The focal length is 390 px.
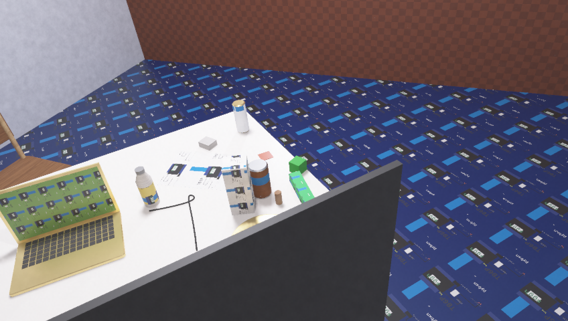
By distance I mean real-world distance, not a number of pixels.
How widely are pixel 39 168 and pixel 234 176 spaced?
66.41 inches

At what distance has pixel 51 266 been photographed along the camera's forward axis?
1.14 m

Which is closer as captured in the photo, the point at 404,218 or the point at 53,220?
the point at 53,220

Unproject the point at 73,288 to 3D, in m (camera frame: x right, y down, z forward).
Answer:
(-0.585, 0.356, 1.080)

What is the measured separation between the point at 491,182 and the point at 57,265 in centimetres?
241.8

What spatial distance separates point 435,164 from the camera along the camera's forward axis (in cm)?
269.3

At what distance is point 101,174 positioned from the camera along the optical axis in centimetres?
122.5

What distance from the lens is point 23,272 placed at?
1.13m

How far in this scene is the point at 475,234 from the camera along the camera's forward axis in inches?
85.54

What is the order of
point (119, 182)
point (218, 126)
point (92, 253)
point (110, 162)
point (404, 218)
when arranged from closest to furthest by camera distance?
point (92, 253) < point (119, 182) < point (110, 162) < point (218, 126) < point (404, 218)

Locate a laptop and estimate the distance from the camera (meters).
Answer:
(61, 227), 1.250 meters

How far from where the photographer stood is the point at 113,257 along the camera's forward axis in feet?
3.75

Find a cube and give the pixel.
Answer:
(297, 164)

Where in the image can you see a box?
(238,184)

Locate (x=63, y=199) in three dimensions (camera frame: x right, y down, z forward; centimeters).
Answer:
(-68.9, 12.2, 121.4)

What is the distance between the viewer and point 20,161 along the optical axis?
7.672 feet

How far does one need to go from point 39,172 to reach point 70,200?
1243mm

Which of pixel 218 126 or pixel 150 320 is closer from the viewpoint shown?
pixel 150 320

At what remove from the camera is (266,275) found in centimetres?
87.5

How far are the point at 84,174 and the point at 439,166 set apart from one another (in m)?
2.23
